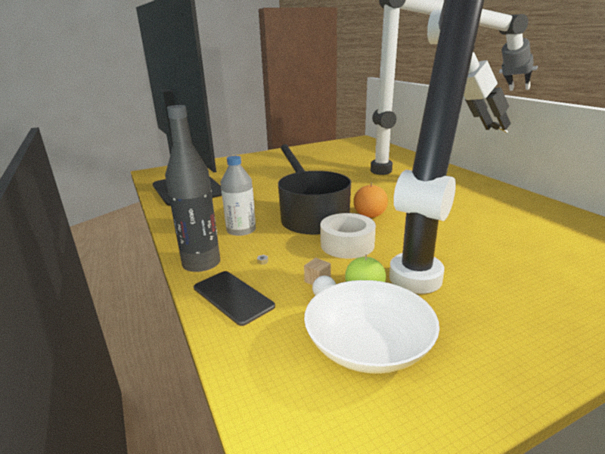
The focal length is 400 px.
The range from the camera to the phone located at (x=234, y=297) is 678 mm.
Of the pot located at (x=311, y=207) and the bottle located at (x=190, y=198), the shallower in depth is the bottle.
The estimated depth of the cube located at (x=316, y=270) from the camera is 699 mm.
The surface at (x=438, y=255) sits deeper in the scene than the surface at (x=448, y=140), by 190 mm.
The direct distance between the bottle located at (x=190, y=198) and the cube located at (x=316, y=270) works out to 253 mm.
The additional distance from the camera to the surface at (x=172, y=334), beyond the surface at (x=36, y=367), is 1363 mm.
